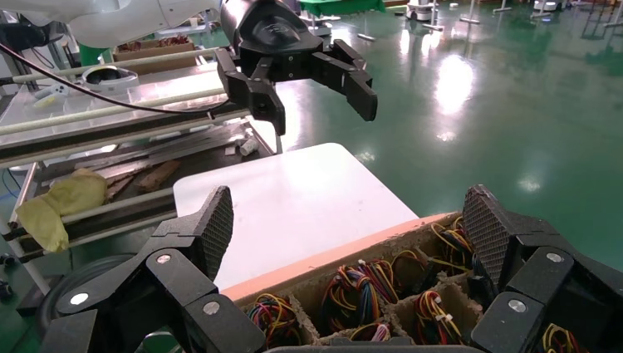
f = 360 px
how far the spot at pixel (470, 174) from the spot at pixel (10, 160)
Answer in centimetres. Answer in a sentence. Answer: distance from the spot at pixel (470, 174) to the spot at pixel (10, 160) is roughly 217 cm
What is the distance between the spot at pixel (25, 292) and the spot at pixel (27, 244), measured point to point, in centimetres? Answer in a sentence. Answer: The spot at pixel (25, 292) and the spot at pixel (27, 244) are 48 cm apart.
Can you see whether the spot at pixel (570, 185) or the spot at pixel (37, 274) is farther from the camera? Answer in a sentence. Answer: From the camera's viewpoint, the farther of the spot at pixel (570, 185) and the spot at pixel (37, 274) is the spot at pixel (570, 185).
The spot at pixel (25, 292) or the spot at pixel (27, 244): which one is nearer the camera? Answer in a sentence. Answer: Checking the spot at pixel (25, 292) against the spot at pixel (27, 244), the one with less depth is the spot at pixel (27, 244).
